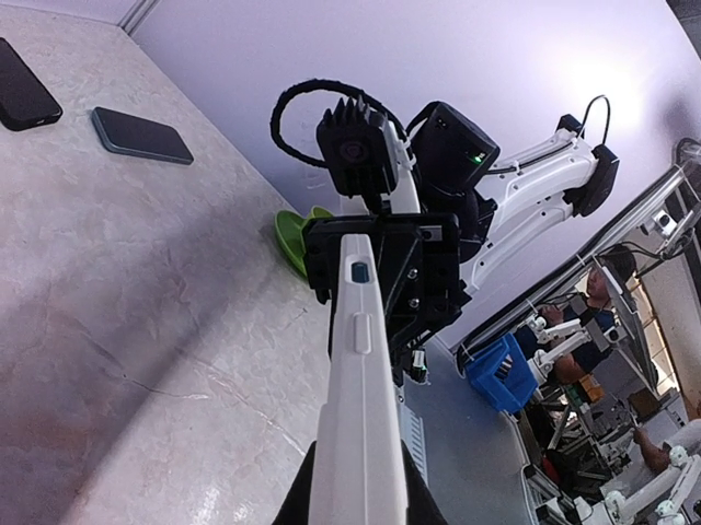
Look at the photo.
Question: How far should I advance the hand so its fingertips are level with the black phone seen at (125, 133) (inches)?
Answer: 13.0 in.

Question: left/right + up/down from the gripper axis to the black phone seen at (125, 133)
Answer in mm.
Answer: Left by 253 mm, up by 56 mm.

